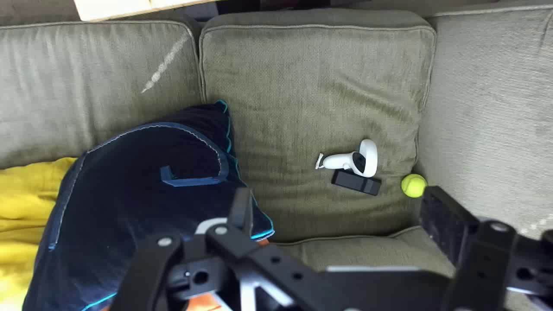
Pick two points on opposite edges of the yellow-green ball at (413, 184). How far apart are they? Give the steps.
Real size ≈ 6.5 cm
Endpoints: (407, 196), (419, 174)
Size in pixels = √((419 − 407)² + (196 − 174)²) = 25 px
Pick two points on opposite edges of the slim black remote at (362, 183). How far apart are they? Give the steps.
Real size ≈ 13.2 cm
Endpoints: (333, 175), (379, 188)
Size in pixels = √((379 − 333)² + (188 − 175)²) = 48 px
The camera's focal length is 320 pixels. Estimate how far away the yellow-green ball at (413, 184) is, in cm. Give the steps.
Depth = focal length × real size / size in pixels = 320 × 6.5 / 25 = 83.2 cm
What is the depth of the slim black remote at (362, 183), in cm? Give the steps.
Depth = focal length × real size / size in pixels = 320 × 13.2 / 48 = 88.0 cm
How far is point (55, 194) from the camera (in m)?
0.710
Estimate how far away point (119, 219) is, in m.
0.468
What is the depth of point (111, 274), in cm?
42.5
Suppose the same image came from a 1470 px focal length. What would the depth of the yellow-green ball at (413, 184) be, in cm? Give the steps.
Depth = focal length × real size / size in pixels = 1470 × 6.5 / 25 = 382.2 cm
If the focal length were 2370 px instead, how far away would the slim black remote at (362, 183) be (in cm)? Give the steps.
Depth = focal length × real size / size in pixels = 2370 × 13.2 / 48 = 651.8 cm
